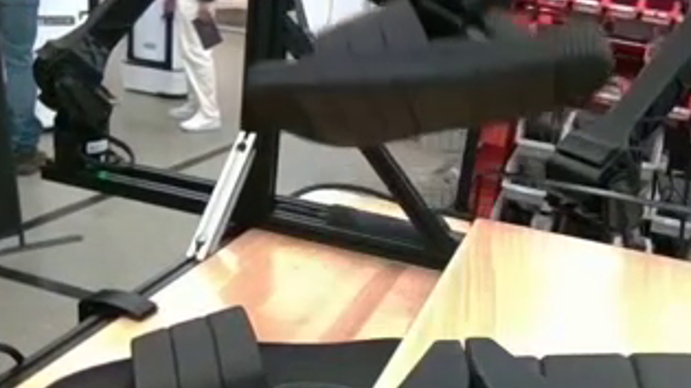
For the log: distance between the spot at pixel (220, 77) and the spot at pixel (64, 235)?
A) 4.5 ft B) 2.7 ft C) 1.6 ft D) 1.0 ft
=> A
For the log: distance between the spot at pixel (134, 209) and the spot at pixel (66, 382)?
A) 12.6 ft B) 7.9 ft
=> B
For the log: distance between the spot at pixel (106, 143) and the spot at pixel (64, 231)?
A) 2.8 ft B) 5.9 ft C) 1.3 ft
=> B
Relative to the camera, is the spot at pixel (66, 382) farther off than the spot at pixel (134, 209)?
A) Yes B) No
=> B
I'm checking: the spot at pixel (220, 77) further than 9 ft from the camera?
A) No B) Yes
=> B
